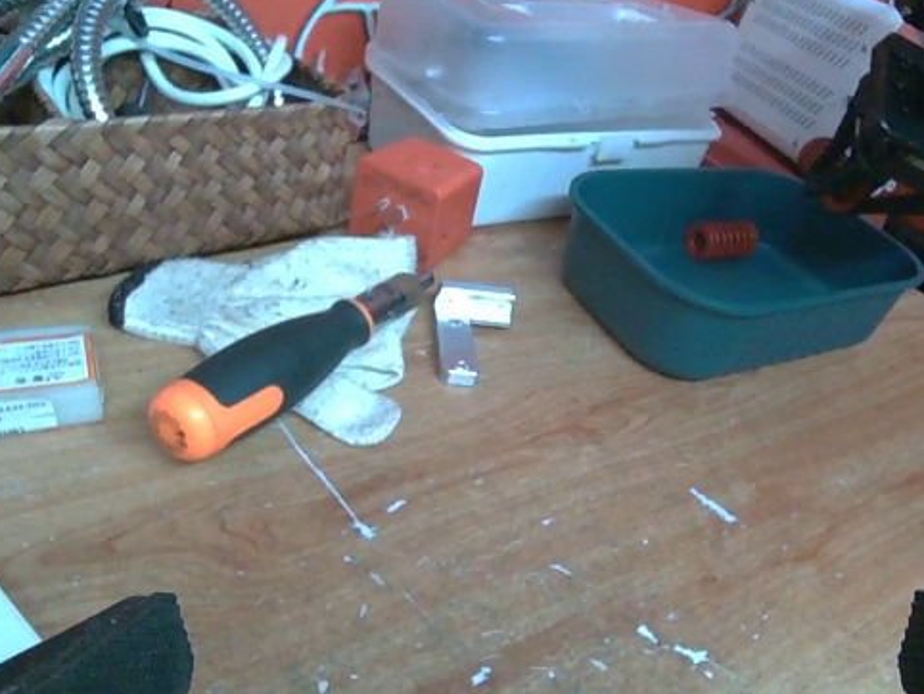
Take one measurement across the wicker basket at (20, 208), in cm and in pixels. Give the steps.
Real size ≈ 7.7 cm
Edges: (127, 116), (140, 264)
Apparent size = √((140 - 127)² + (264 - 116)²) = 149 px
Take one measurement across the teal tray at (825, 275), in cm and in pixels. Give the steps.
Real size ≈ 25.1 cm
Edges: (562, 274), (923, 274)
Apparent size = 923 - 562 = 361 px
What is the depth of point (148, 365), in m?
0.355
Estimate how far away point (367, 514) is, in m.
0.320
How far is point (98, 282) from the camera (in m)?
0.390
